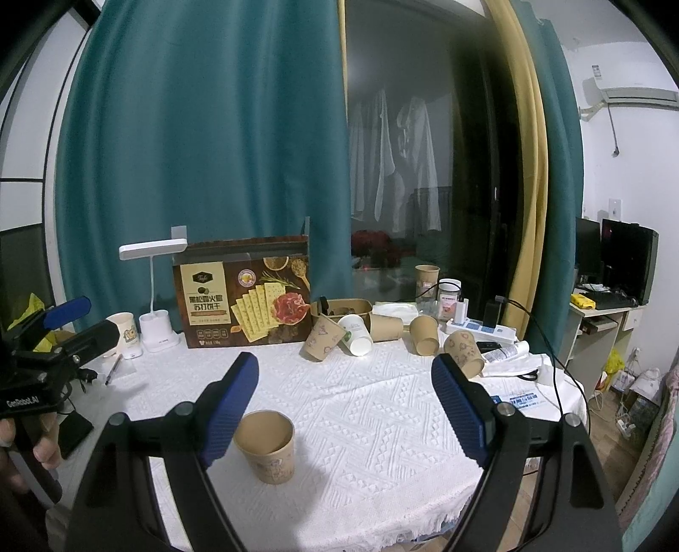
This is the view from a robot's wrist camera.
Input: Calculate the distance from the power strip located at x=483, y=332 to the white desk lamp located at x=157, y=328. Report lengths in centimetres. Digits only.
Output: 85.3
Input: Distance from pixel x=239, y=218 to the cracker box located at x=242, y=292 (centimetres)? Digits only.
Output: 20.9
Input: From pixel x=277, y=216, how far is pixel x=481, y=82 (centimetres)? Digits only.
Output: 119.1
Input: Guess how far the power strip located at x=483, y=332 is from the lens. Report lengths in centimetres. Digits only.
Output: 58.7
